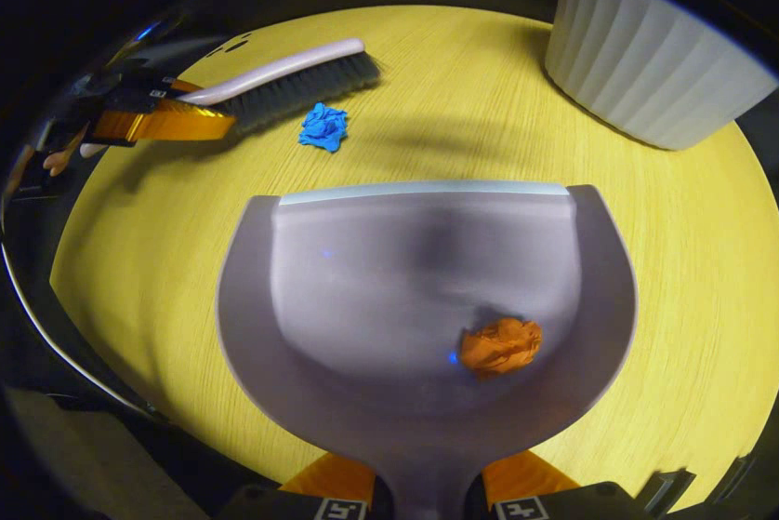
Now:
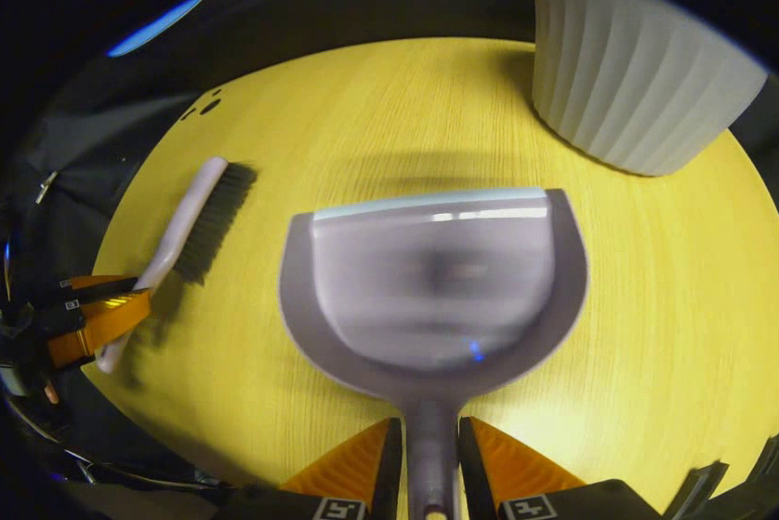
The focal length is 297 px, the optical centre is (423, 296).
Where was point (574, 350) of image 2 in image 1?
hidden
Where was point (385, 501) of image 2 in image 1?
on the gripper
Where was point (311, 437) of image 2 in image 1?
hidden
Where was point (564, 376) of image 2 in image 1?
hidden
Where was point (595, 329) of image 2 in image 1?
hidden
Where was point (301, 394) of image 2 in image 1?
hidden
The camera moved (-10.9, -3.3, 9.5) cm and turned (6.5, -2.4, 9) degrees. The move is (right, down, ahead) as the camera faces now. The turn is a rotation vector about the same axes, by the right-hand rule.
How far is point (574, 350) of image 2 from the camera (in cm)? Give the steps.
Match in image 1: hidden, so can't triangulate
Depth by eye ≈ 18.5 cm
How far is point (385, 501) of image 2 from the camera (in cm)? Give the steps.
Match in image 1: it moves with the camera, so can't triangulate
Depth by eye ≈ 7.5 cm
